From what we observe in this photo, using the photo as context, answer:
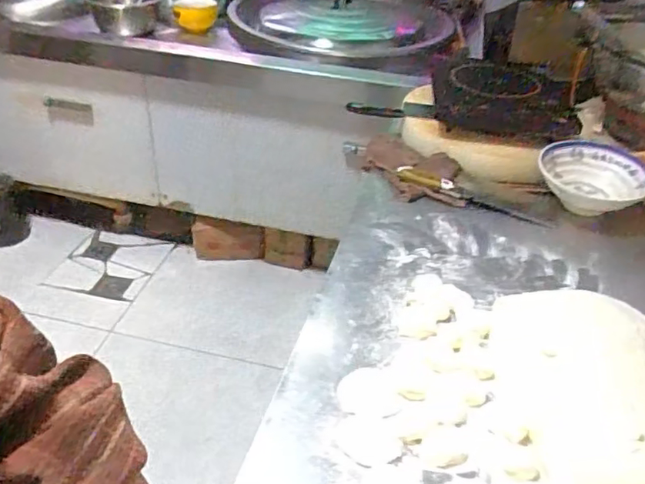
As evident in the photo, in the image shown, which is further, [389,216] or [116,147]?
[116,147]

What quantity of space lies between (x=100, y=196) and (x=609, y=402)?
6.173 ft

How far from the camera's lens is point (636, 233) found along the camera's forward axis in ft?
3.275

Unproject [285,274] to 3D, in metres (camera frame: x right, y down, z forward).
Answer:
(-0.138, 0.119, 2.127)

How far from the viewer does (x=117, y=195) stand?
6.882 ft

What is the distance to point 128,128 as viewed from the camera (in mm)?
1934

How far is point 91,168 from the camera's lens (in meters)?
2.031

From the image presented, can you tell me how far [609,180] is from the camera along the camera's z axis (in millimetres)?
1089

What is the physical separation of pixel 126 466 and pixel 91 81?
179.5 cm

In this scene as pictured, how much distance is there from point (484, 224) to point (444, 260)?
13.9 cm

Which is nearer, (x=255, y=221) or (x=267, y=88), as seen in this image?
(x=267, y=88)

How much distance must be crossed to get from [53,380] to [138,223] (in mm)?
1979

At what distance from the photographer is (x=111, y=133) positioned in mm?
1957

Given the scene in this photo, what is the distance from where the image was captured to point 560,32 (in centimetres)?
160.9

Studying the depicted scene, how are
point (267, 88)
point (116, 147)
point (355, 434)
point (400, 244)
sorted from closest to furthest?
point (355, 434) → point (400, 244) → point (267, 88) → point (116, 147)

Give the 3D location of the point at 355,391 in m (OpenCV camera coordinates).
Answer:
(0.040, 0.183, 0.708)

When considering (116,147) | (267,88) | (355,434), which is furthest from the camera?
(116,147)

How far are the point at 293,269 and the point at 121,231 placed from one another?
26.48 inches

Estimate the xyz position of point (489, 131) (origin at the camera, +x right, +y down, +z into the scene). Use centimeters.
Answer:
(35.7, -23.7, 124.3)

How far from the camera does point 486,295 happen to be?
879mm

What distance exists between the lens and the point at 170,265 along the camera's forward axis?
215.5cm

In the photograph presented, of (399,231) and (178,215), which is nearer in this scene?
(399,231)

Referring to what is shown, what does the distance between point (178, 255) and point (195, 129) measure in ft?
1.732
